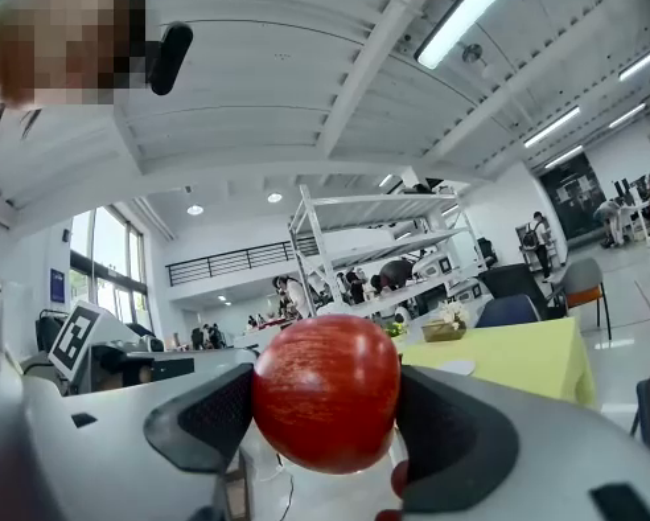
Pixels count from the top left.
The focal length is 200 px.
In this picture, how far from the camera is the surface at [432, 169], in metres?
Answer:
roughly 3.089 metres
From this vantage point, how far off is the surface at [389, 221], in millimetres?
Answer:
roughly 2495 millimetres
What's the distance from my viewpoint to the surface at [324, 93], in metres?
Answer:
roughly 1.583 metres
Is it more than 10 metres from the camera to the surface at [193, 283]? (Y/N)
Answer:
N
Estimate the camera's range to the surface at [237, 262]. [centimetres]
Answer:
roughly 724.0 centimetres
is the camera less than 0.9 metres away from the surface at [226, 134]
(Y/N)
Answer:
N
